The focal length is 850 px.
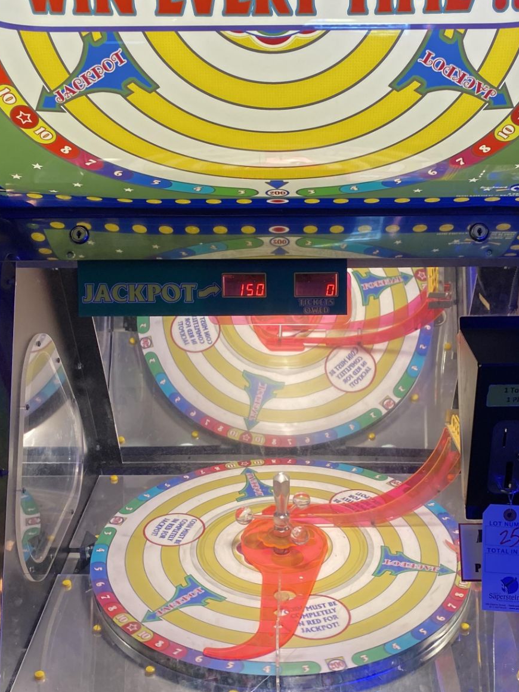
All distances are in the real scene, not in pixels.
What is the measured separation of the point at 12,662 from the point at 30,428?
1.13ft

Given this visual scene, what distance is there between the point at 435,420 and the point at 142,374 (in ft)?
1.78

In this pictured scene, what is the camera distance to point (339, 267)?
1.16 metres

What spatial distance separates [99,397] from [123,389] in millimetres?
46

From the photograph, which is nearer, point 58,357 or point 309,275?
point 309,275

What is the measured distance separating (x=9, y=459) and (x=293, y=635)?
0.46m

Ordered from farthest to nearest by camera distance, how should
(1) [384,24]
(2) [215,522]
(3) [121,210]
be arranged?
(2) [215,522]
(3) [121,210]
(1) [384,24]

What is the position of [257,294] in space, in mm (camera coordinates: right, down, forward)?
(-3, -68, 1164)

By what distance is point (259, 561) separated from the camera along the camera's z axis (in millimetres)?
1325

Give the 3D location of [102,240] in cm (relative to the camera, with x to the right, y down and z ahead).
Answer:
(-21, -14, 114)

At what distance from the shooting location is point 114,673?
3.79 ft

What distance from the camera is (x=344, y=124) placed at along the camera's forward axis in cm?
99

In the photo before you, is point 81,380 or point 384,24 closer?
point 384,24

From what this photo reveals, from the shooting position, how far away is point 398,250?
3.71ft

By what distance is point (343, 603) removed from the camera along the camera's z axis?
123cm

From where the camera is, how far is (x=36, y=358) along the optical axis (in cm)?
133

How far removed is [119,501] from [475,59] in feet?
3.10

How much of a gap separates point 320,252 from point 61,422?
0.58 metres

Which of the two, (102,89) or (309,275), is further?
(309,275)

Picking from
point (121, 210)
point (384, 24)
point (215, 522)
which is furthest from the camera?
point (215, 522)

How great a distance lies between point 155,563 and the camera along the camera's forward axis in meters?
1.32

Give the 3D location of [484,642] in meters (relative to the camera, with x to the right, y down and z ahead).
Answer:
(0.32, 0.43, 1.20)

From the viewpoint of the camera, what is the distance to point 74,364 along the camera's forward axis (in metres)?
1.50
